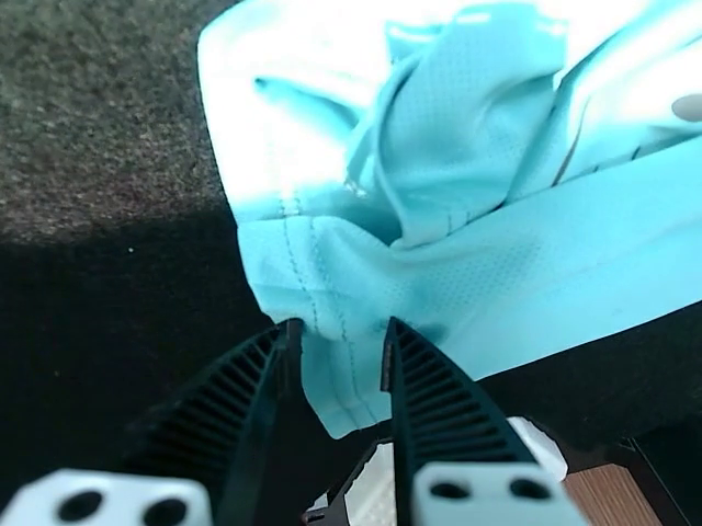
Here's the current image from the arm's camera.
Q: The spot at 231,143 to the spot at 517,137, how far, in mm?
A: 68 mm
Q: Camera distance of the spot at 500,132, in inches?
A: 4.7 in
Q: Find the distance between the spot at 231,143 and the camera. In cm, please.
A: 11.5 cm
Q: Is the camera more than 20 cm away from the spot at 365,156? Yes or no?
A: no
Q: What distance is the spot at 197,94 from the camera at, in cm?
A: 11.4 cm
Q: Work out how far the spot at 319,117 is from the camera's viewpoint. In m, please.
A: 0.115 m
